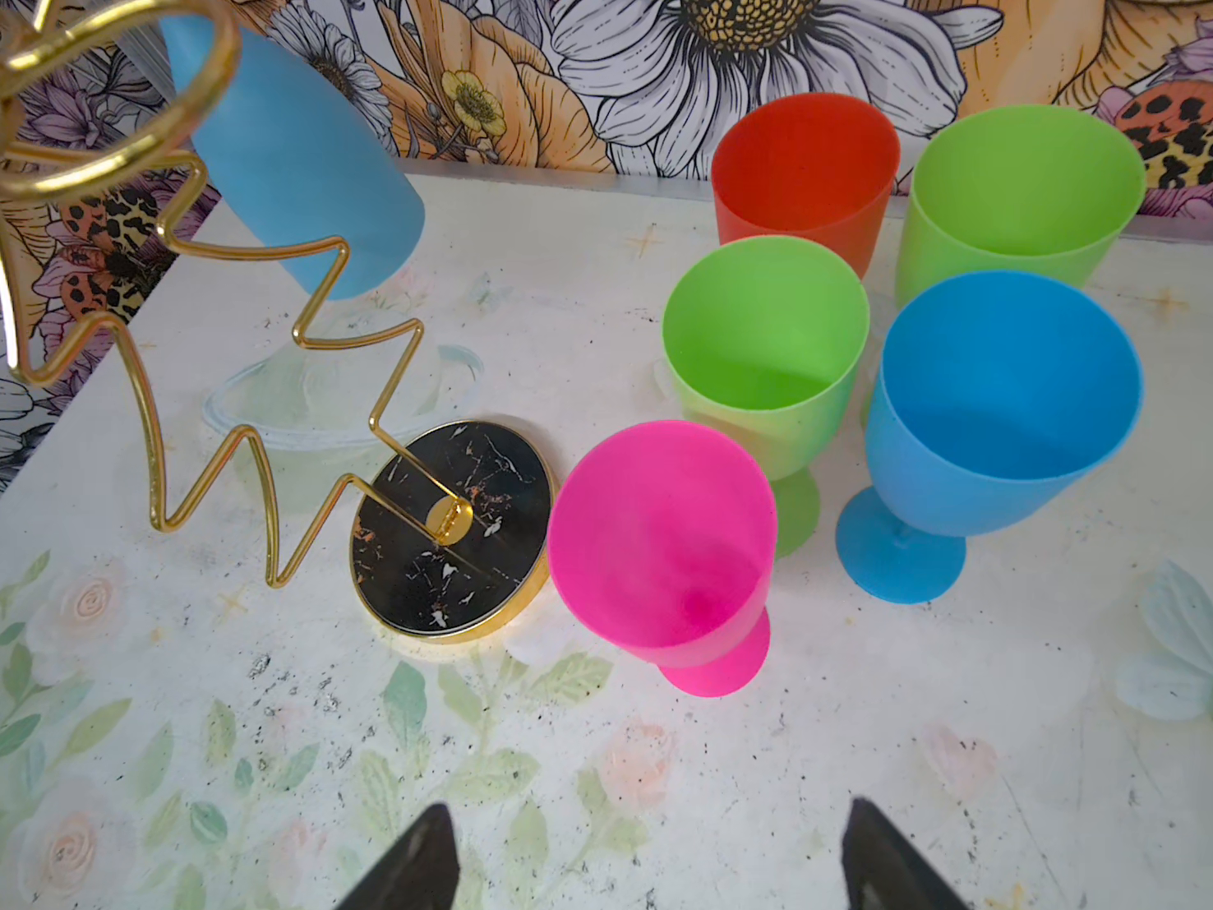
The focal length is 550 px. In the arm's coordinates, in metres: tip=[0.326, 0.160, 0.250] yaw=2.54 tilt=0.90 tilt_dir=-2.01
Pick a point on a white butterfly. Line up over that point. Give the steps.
White butterfly: pixel (1176, 685)
Where the gripper would land: (728, 792)
Error right in the picture ≈ 0.238 m
Error up in the picture ≈ 0.048 m
Picture right, in the arm's axes = (cos(yaw), sin(yaw)) = (cos(2.54), sin(2.54)) = (-0.824, 0.566)
Picture up, in the arm's axes = (-sin(yaw), cos(yaw)) = (-0.566, -0.824)
Move = error right × picture right + error up × picture up = 0.238 × (-0.824, 0.566) + 0.048 × (-0.566, -0.824) = (-0.223, 0.095) m
Goal = tip + move = (0.326, 0.160) + (-0.223, 0.095) = (0.103, 0.255) m
Length of the move = √((-0.223)² + 0.095²) = 0.242 m
Lined up before moving (within 0.02 m)? 0.242 ≥ 0.02, so no
